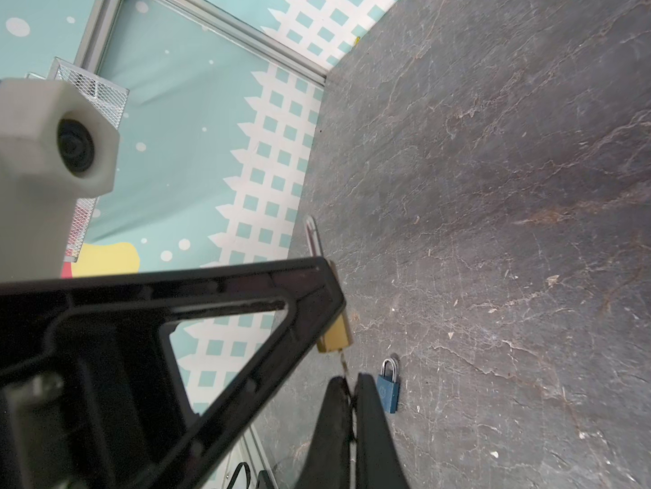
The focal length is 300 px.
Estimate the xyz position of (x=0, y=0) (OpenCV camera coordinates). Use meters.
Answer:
(-0.530, -0.376, 0.526)

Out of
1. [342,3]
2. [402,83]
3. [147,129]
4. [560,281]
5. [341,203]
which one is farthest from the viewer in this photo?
[147,129]

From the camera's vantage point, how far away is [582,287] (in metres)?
0.166

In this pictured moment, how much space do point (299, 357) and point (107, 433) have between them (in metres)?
0.046

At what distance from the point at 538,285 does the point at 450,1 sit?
32.2 centimetres

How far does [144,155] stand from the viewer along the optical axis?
2.028ft

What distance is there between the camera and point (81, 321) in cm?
8.1

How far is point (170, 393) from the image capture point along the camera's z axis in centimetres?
10.1

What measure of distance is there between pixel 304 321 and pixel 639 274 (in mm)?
178

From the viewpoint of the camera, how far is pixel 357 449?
0.067 metres

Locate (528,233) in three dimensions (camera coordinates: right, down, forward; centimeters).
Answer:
(14.3, -0.7, 19.9)

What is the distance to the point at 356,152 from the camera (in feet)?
1.525

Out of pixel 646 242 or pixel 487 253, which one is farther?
pixel 487 253

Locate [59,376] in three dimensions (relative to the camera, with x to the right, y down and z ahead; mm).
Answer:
(-60, 28, 77)

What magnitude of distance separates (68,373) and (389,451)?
0.249 ft

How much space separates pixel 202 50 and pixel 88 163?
0.653 meters

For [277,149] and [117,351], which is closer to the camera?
[117,351]

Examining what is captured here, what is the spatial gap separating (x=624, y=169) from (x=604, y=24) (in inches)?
3.89

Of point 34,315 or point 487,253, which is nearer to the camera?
point 34,315

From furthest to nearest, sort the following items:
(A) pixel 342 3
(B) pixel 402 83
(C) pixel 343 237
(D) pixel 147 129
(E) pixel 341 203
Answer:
(D) pixel 147 129 > (A) pixel 342 3 > (E) pixel 341 203 > (C) pixel 343 237 > (B) pixel 402 83

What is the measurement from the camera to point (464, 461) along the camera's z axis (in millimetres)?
215

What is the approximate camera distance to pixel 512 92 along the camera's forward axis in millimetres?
230

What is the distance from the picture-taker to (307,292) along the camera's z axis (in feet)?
0.293
